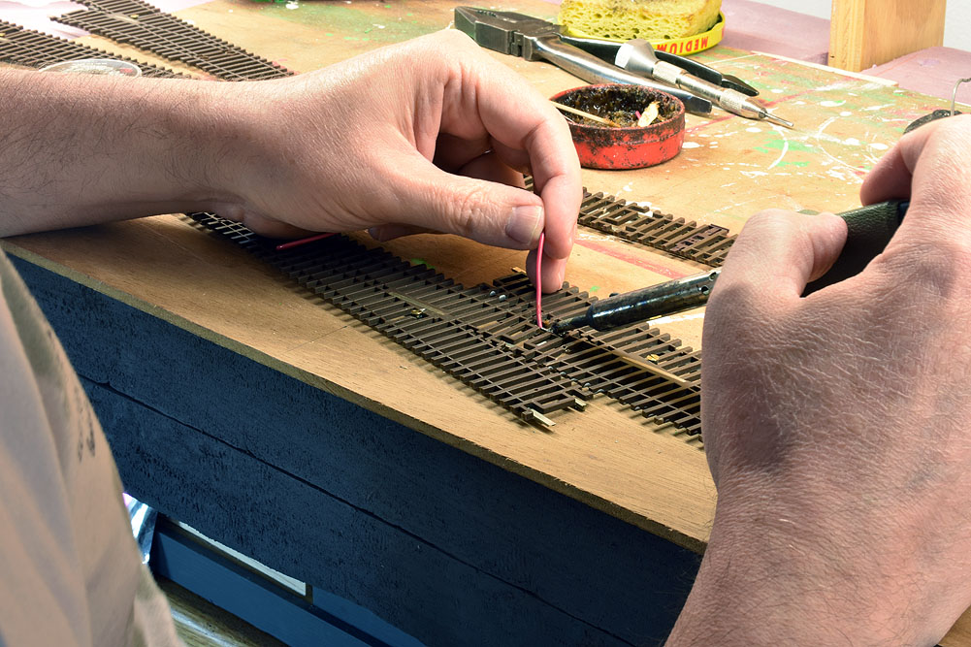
Query: Could you figure out which of the red wire located at 539,280 and the red plastic container located at 627,138 is farther away?
Result: the red plastic container
Query: If I'm looking through this camera, how far away is the model railroad track located at 493,331?
Result: ~583 millimetres
Query: From the image, estimate how long the red plastic container located at 627,138 really is.
Result: ~58 millimetres
